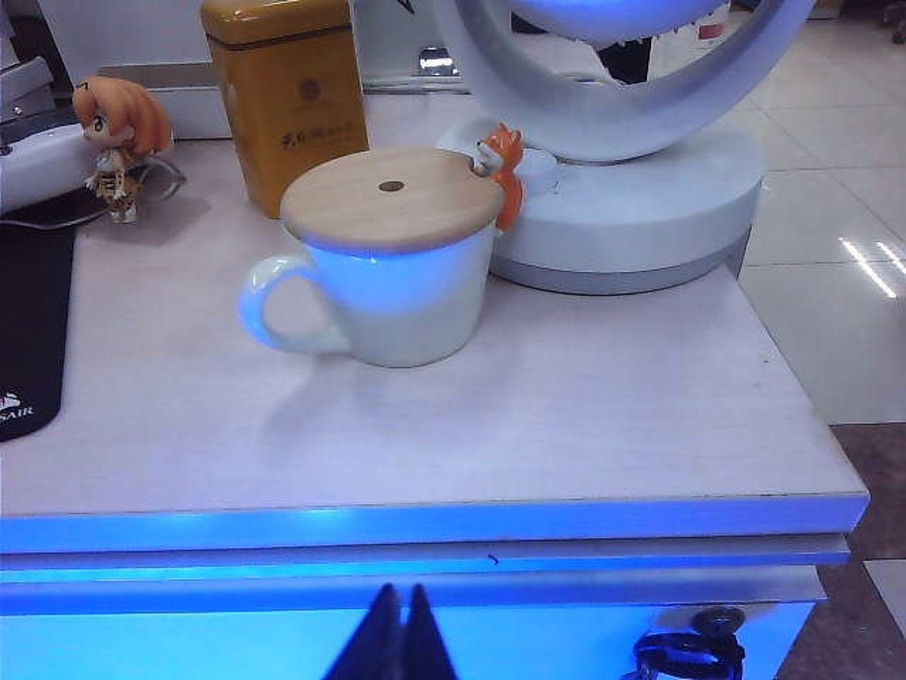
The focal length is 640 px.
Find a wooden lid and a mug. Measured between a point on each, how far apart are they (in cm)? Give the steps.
Wooden lid: pixel (401, 199), depth ≈ 29.1 cm
Mug: pixel (404, 310), depth ≈ 29.2 cm
Difference across the image ≈ 5.1 cm
Depth difference = 29.2 - 29.1 = 0.1 cm
Straight-line distance = √(difference across the image² + depth difference²) = √(5.1² + 0.1²) = 5.1 cm
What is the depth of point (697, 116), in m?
0.36
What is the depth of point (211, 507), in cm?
26.0
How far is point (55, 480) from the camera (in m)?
0.28
